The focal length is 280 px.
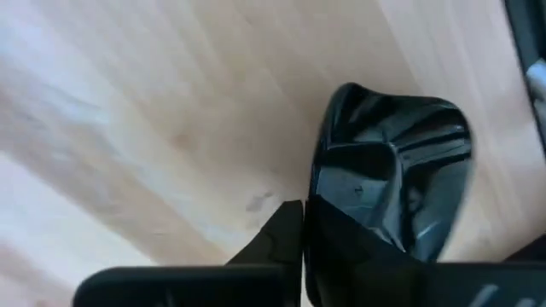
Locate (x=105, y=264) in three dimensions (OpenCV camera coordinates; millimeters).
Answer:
(-76, 49, 123)

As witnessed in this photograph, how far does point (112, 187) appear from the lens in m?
0.110

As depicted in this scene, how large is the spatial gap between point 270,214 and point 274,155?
2.9 cm

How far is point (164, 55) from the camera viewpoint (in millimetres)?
95

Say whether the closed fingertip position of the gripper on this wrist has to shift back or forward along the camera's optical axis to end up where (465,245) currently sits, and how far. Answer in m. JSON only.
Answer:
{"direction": "forward", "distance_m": 0.049}

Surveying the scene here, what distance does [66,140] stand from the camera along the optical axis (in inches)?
3.94

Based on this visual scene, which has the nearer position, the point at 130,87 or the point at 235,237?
the point at 130,87

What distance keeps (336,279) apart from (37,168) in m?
0.112

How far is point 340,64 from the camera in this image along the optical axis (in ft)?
0.349

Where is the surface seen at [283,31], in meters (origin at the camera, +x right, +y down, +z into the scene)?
(0.003, -0.044, 0.098)

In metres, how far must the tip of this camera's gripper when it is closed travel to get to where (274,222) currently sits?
0.031

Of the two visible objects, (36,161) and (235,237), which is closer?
(36,161)

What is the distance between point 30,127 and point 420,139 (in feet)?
0.484

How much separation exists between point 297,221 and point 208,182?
1.95 inches

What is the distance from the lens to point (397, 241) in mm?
119

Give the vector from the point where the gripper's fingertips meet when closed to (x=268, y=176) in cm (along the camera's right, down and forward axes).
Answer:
(-1.3, -1.0, 1.0)

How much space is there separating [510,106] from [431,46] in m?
0.054

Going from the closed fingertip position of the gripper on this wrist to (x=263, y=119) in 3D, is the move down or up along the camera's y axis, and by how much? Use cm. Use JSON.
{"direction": "up", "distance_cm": 3.3}

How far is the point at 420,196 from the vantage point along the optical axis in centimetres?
12.0

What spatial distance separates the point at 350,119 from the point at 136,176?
8.7cm

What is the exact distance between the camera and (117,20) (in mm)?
89

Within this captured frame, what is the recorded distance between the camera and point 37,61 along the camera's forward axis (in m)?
0.089

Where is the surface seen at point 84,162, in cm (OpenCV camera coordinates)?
(-7.3, 0.2, 10.4)

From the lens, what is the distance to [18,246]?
0.370ft
